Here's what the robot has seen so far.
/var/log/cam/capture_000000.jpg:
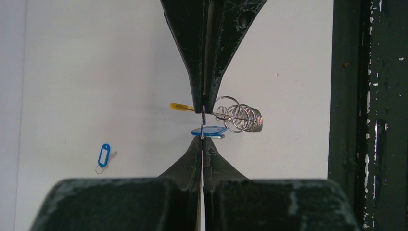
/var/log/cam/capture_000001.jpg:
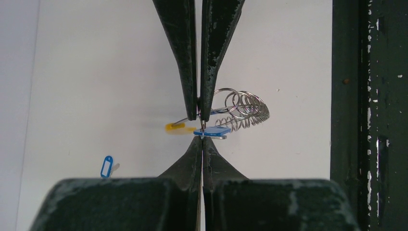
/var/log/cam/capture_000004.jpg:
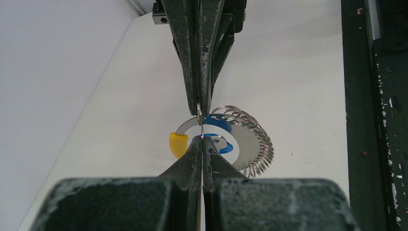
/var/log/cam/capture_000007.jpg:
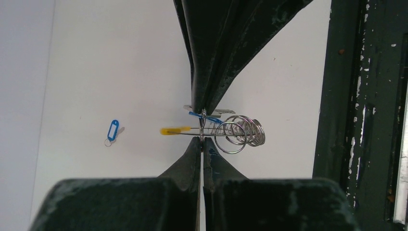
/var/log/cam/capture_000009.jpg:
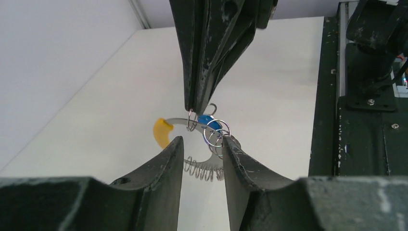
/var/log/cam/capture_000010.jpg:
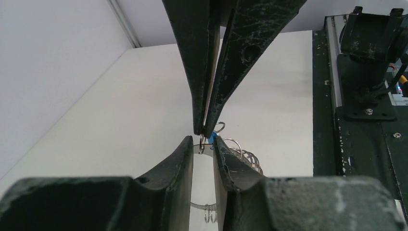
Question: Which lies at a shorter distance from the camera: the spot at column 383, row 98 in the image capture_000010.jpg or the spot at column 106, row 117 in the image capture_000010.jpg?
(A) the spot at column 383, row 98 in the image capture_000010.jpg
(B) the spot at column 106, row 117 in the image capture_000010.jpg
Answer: A

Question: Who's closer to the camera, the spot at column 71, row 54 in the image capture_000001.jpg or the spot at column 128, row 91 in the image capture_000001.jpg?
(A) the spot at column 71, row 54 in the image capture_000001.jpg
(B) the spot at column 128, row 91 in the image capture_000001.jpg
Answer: B

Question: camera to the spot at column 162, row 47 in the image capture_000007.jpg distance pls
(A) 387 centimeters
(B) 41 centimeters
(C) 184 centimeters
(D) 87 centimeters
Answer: B

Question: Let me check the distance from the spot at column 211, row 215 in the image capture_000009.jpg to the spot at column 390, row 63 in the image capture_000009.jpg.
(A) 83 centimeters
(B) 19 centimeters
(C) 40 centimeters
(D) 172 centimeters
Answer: C

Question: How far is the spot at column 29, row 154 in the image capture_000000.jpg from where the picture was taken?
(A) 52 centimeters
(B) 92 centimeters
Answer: A

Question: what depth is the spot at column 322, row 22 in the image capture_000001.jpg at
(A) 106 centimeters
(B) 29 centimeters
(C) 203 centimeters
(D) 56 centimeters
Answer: B

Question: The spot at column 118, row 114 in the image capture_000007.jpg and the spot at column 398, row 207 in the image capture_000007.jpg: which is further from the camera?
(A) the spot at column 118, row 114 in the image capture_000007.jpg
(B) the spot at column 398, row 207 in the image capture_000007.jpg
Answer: A

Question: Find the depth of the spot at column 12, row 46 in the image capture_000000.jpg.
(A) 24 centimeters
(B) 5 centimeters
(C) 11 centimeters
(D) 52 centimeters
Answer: D

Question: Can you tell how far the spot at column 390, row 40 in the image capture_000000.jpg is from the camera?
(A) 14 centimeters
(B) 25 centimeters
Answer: B

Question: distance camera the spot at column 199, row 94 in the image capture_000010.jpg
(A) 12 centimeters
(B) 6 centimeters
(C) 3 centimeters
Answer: A

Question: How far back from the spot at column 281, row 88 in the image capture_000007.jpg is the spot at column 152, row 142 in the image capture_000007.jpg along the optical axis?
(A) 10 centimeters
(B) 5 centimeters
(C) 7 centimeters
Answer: A

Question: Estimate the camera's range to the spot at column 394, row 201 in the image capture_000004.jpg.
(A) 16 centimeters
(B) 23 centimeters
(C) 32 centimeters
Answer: B

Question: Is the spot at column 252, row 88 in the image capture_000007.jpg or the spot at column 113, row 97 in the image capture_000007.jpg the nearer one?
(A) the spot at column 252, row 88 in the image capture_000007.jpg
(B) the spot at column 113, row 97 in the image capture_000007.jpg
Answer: A

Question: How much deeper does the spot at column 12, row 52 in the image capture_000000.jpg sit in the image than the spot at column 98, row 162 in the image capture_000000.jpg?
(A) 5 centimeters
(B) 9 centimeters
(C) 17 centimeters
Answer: B

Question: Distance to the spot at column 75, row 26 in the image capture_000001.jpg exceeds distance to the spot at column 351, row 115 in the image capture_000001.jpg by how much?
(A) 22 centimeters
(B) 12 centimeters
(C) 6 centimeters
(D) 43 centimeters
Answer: A

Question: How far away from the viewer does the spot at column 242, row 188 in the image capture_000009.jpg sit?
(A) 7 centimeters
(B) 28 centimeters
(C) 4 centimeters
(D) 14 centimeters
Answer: A

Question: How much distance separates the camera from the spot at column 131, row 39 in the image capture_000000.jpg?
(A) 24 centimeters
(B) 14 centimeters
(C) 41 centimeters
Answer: C

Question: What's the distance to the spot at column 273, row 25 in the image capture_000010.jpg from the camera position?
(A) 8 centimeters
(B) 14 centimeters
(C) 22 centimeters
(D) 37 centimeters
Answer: A

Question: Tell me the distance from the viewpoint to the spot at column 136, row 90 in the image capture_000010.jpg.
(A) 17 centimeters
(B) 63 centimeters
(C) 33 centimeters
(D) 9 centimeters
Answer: B

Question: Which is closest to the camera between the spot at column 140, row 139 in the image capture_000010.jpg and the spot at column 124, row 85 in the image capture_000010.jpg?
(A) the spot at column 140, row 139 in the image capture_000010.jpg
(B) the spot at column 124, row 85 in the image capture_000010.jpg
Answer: A

